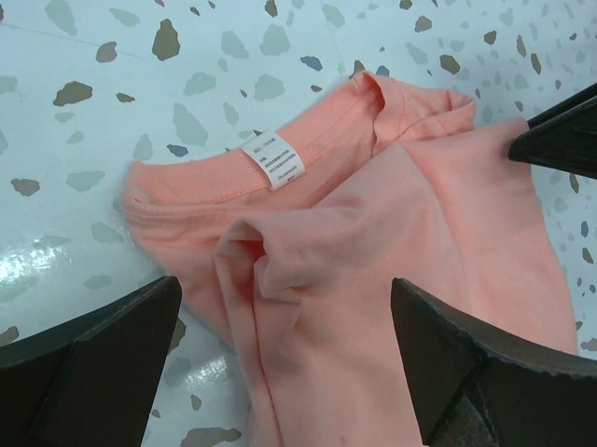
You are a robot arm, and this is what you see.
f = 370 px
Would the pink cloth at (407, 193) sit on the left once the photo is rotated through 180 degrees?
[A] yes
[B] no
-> A
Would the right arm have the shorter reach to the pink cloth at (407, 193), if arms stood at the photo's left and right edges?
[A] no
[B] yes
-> B
